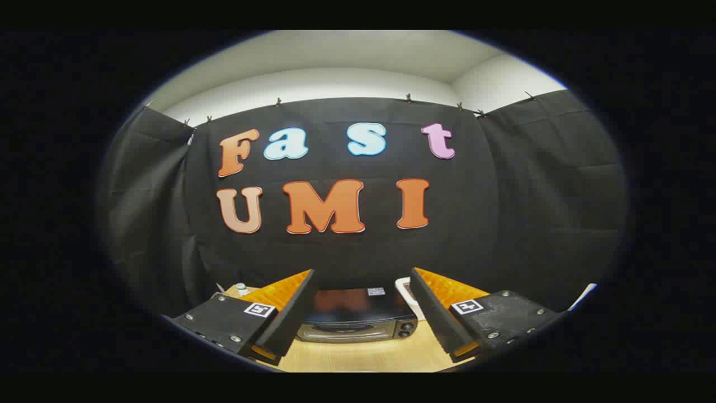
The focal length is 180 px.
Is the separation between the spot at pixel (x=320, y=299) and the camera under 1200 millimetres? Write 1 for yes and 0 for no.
1
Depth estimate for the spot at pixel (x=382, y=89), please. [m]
It's about 1.458 metres away.
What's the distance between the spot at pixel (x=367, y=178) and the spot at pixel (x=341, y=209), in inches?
About 8.9 inches, straight-line.
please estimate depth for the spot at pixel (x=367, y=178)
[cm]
Close to 92.4 centimetres.
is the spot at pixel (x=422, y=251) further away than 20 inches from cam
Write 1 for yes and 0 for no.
1
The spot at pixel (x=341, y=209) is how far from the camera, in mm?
Roughly 918 millimetres.
